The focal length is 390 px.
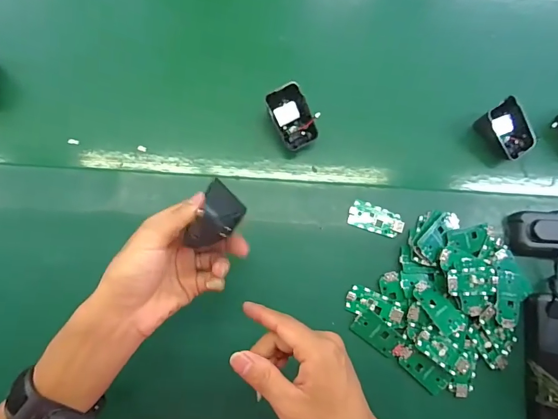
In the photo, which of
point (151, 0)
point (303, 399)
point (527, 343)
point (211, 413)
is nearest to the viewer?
point (303, 399)

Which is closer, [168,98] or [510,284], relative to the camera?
[510,284]

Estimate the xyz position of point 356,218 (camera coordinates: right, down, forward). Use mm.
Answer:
(91, 13, 466)

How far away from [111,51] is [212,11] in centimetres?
17.2

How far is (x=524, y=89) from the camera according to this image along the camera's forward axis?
54.6 centimetres

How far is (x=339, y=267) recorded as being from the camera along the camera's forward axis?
45.7cm

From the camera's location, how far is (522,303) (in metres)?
0.457

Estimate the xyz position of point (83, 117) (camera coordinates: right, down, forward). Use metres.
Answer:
(-0.300, -0.137, 0.619)

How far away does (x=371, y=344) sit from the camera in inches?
17.20

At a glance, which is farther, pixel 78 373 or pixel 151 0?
pixel 151 0

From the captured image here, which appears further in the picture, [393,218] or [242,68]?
[242,68]

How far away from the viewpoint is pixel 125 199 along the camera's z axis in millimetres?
461

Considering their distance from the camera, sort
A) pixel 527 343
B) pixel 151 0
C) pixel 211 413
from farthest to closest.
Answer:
pixel 151 0
pixel 211 413
pixel 527 343

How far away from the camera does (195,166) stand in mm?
474

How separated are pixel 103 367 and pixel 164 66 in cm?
51.9

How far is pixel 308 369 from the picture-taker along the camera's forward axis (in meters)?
0.284

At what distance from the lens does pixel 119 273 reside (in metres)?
0.288

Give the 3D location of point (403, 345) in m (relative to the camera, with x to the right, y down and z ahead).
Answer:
(0.142, 0.157, 0.437)

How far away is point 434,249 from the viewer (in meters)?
0.446

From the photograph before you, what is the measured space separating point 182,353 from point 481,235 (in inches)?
15.54

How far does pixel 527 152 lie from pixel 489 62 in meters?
0.142

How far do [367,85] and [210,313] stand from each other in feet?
1.391

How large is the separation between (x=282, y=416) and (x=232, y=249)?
13.7 centimetres
